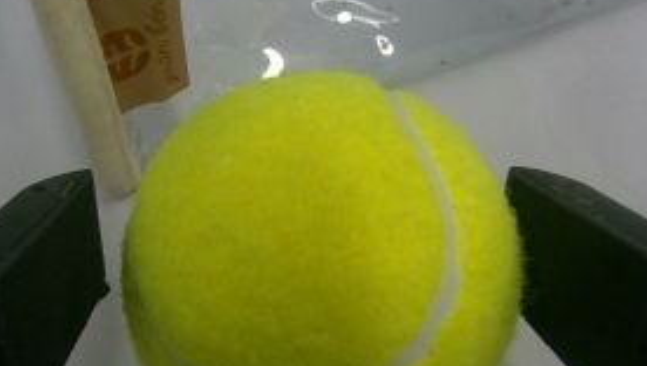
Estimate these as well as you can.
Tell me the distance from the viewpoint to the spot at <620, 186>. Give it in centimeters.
~14 centimeters
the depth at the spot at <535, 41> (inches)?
~6 inches
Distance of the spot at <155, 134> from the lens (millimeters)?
~135 millimeters
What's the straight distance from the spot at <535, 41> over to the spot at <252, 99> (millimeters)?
~105 millimeters
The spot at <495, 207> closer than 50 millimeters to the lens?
no
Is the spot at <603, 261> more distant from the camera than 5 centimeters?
yes
